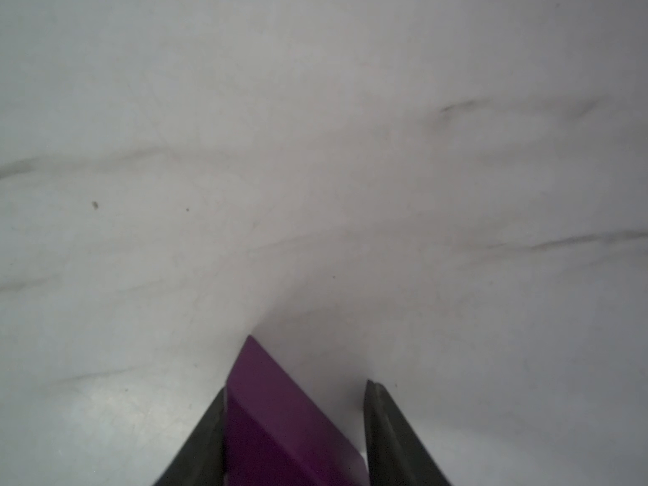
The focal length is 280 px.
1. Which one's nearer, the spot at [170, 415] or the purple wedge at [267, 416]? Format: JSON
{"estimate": "purple wedge at [267, 416]"}
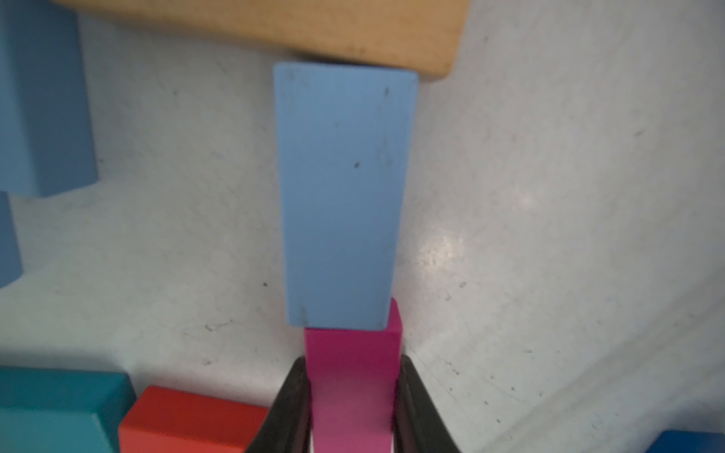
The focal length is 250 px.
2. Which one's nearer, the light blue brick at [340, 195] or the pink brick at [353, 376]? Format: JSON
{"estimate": "light blue brick"}
